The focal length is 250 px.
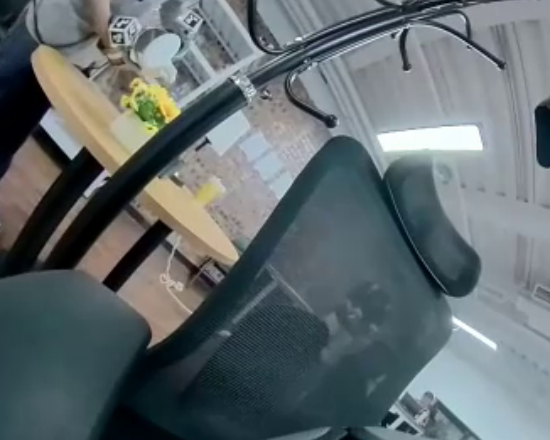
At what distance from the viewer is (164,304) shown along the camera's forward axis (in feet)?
5.72

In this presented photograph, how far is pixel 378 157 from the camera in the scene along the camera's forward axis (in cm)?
278.1

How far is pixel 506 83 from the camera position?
4.386ft

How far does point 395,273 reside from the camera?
433 mm

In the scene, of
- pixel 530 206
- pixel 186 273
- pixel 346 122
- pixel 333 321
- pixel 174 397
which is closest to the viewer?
pixel 174 397

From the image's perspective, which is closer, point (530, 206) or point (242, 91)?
point (242, 91)

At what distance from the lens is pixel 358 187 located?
0.41m

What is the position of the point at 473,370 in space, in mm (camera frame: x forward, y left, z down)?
(2496, -2825, 2048)

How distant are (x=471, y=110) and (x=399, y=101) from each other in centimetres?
72.5

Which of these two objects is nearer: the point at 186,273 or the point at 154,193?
the point at 154,193

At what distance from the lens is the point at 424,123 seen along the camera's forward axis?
217.1cm

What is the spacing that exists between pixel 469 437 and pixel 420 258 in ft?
12.17

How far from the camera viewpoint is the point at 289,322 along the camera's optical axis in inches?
13.61

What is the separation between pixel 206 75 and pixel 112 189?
229.3cm

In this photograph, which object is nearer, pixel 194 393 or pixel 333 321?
pixel 194 393

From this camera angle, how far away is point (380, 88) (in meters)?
2.42

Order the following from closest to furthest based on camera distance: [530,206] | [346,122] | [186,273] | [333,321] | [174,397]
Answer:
[174,397], [333,321], [530,206], [186,273], [346,122]

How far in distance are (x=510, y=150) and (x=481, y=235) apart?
1.01 m

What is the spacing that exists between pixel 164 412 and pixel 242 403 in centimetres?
11.6

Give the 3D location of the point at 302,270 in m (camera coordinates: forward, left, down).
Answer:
(0.361, -0.038, 0.071)

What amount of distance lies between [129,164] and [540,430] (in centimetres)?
440.6

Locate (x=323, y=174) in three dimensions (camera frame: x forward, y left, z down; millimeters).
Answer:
(383, -69, -69)

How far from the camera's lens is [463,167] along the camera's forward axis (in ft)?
6.83
